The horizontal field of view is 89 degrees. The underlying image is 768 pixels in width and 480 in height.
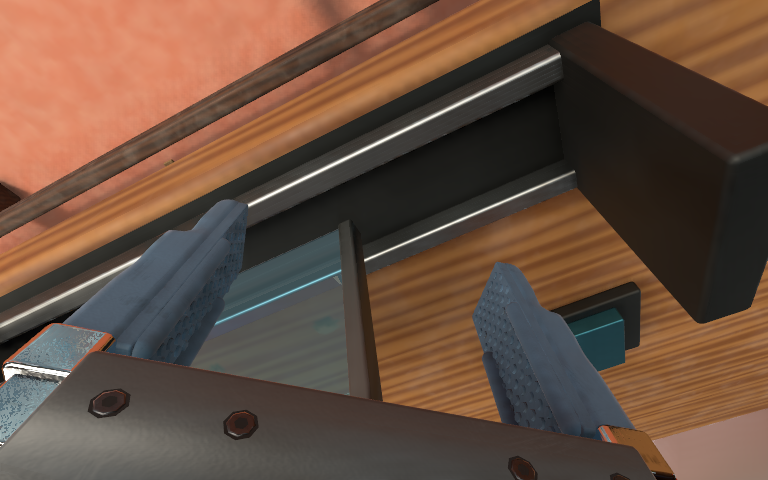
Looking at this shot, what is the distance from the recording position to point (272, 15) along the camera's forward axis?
2.836 ft

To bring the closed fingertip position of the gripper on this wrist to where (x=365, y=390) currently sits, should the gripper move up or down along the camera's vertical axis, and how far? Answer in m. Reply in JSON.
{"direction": "down", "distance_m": 0.055}

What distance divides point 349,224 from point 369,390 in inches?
4.42

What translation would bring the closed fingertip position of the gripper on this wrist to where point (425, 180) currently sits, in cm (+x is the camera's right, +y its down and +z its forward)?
(3.4, -5.0, 11.1)

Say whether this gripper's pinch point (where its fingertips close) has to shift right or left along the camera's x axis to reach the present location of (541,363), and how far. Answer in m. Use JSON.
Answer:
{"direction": "right", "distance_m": 0.048}

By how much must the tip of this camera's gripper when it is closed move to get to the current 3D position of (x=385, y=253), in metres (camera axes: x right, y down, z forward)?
(0.007, 0.000, 0.127)

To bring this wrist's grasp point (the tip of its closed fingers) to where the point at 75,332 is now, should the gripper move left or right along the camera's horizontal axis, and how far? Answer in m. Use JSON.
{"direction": "left", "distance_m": 0.051}

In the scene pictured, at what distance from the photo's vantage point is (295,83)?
96.6cm

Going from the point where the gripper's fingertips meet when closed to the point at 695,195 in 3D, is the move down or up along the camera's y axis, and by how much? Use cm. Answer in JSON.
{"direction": "up", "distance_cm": 2.6}

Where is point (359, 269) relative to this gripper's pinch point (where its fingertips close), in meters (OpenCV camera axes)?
(-0.008, 0.007, 0.072)

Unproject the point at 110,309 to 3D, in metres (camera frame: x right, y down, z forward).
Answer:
(-0.056, 0.014, 0.080)

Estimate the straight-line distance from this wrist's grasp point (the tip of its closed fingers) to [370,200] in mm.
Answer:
122

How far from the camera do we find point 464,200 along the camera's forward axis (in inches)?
11.04

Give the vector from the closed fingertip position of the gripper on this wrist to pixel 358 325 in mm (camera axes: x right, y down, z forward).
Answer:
(-7, 32, 39)

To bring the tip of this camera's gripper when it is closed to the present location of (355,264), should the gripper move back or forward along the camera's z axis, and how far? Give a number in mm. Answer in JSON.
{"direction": "forward", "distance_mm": 70}

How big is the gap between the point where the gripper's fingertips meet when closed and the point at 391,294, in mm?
189

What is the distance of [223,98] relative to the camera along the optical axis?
0.74 metres

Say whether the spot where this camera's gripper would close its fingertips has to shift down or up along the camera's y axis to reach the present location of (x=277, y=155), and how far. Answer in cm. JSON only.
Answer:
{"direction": "up", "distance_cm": 6.1}
